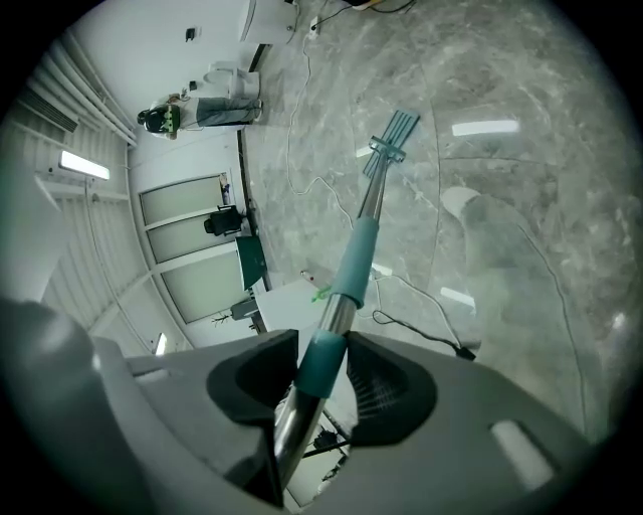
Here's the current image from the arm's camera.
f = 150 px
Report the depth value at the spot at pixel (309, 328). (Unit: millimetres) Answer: about 1056 mm
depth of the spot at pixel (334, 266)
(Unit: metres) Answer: about 1.151 m
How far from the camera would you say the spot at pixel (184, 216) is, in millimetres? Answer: about 2663 mm
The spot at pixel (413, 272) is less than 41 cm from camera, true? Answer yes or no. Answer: no
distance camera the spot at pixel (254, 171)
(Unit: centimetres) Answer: about 238.4 cm
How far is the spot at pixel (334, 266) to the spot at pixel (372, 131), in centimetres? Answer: about 88.9 cm
